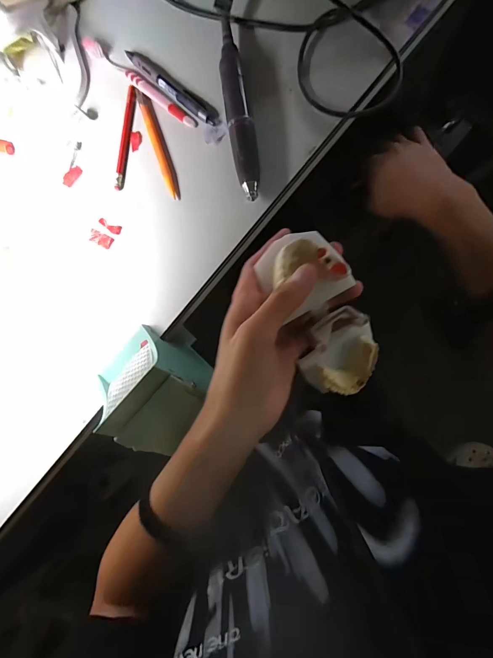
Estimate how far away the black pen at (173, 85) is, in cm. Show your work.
Opposite edges: (125, 52), (218, 124)
Real size across the line of sight ≈ 12.7 cm
Apparent size = sqrt((218 - 125)^2 + (124 - 52)^2) = 118 px
Focal length ≈ 330 px
Distance from the camera = focal length * real size / apparent size = 330 * 12.7 / 118 = 35.5 cm
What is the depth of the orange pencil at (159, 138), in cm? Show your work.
Opposite edges: (140, 92), (177, 200)
Real size across the line of sight ≈ 12.3 cm
Apparent size = sqrt((177 - 140)^2 + (200 - 92)^2) = 114 px
Distance from the camera = focal length * real size / apparent size = 330 * 12.3 / 114 = 35.6 cm
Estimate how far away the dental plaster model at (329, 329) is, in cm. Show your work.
Opposite edges: (285, 235), (358, 392)
Real size across the line of sight ≈ 14.1 cm
Apparent size = sqrt((358 - 285)^2 + (392 - 235)^2) = 173 px
Distance from the camera = focal length * real size / apparent size = 330 * 14.1 / 173 = 26.9 cm
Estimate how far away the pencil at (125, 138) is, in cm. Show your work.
Opposite edges: (133, 86), (118, 190)
Real size across the line of sight ≈ 11.6 cm
Apparent size = sqrt((133 - 118)^2 + (190 - 86)^2) = 105 px
Distance from the camera = focal length * real size / apparent size = 330 * 11.6 / 105 = 36.5 cm
